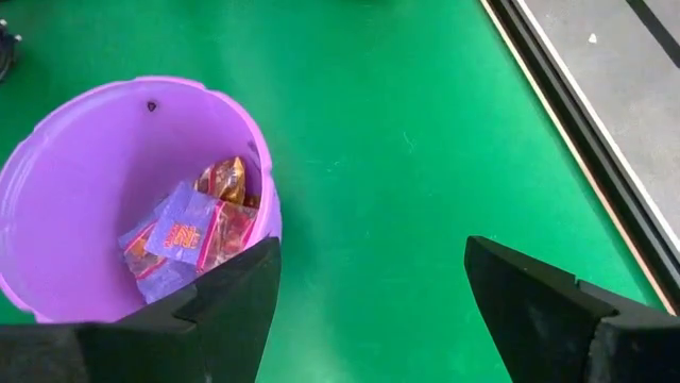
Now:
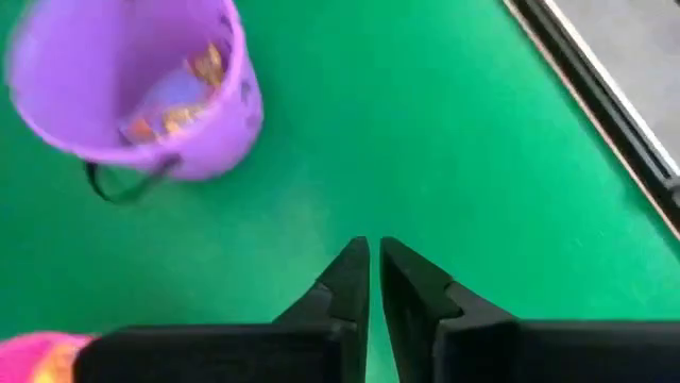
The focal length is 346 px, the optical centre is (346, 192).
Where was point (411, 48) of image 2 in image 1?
[458, 183]
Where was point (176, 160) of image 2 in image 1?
hidden
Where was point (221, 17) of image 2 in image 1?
[248, 142]
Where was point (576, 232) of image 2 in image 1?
out of view
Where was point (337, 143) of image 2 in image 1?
[359, 284]
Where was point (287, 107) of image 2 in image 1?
[308, 231]
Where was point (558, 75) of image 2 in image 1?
[625, 243]
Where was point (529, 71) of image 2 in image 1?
[591, 233]
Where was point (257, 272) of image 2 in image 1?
out of view
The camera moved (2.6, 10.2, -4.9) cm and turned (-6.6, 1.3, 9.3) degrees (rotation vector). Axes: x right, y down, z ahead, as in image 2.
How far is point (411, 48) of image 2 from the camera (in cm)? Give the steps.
In image 1: (458, 183)
Lens distortion: small
Without the rotation = (458, 183) rotated by (6.6, -1.3, -9.3) degrees = (445, 126)
Disparity in y = 126 - 48 = 78 px
Pixels from centre = 126 - 192 = -66 px
Depth = (focal length * move down - pixels from centre * move ahead) / disparity = (346 * 10.2 - (-66) * (-4.9)) / 78 = (3529.2 - 323.4) / 78 = 3205.8 / 78 = 41.1 cm
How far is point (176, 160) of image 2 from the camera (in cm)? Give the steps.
In image 1: hidden, so can't triangulate
Estimated depth ≈ 26.9 cm
